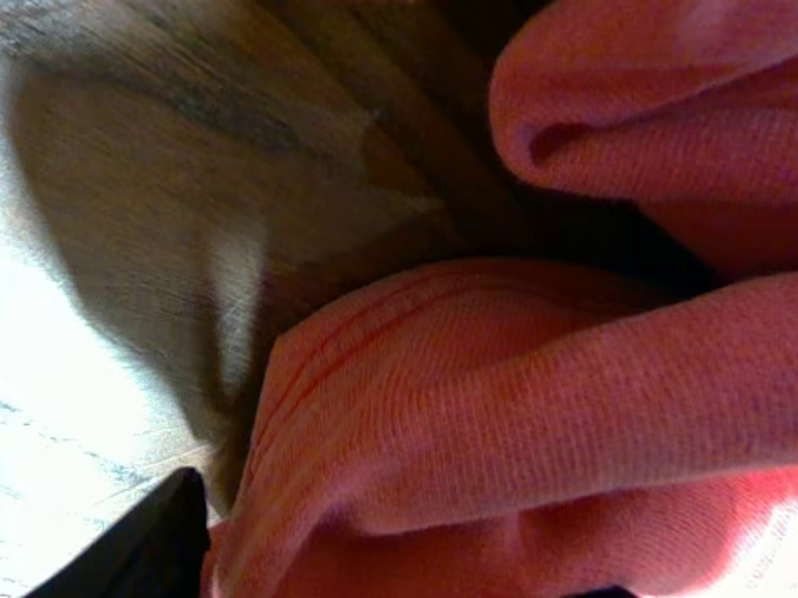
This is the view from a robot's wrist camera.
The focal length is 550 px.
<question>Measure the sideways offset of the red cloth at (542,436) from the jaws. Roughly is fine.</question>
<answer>Right: 0.02 metres</answer>
